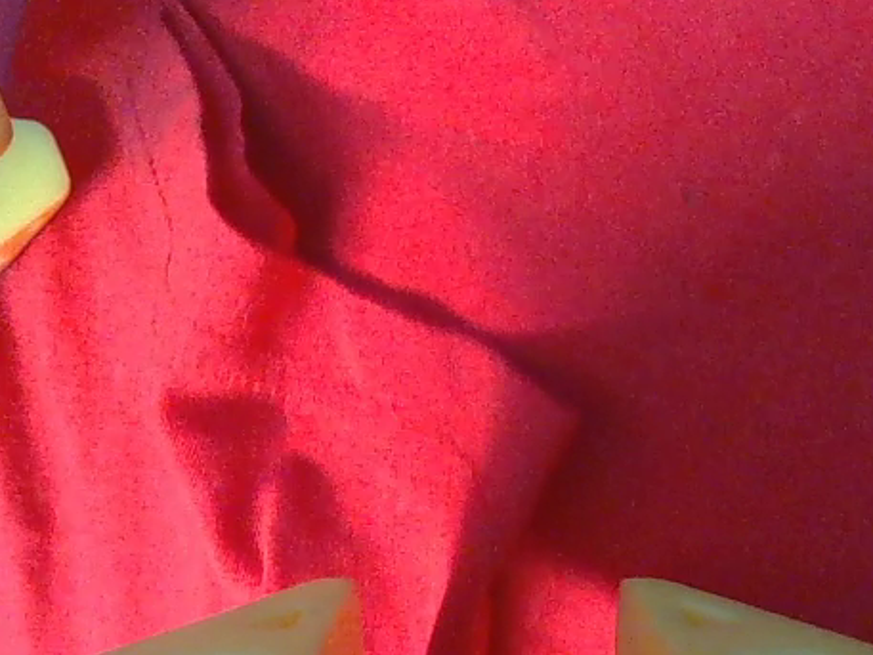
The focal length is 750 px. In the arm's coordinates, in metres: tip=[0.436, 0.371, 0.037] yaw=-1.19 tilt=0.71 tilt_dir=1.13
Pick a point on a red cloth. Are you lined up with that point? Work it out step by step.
Red cloth: at (553, 235)
Where the gripper would land if lowered vertically: (552, 578)
Offset right in the image ≈ 0.002 m
Offset up in the image ≈ 0.050 m
Image right, in the arm's axes = (cos(yaw), sin(yaw)) = (cos(-1.19), sin(-1.19)) = (0.372, -0.928)
Image up, in the arm's axes = (-sin(yaw), cos(yaw)) = (0.928, 0.372)
Move = offset right · image right + offset up · image up = 0.002 · (0.372, -0.928) + 0.050 · (0.928, 0.372) = (0.047, 0.017) m
Target = tip + move = (0.436, 0.371) + (0.047, 0.017) = (0.483, 0.388) m
Length of the move = √(0.047² + 0.017²) = 0.050 m
Lined up (within 0.02 m)? 0.050 ≥ 0.02, so no
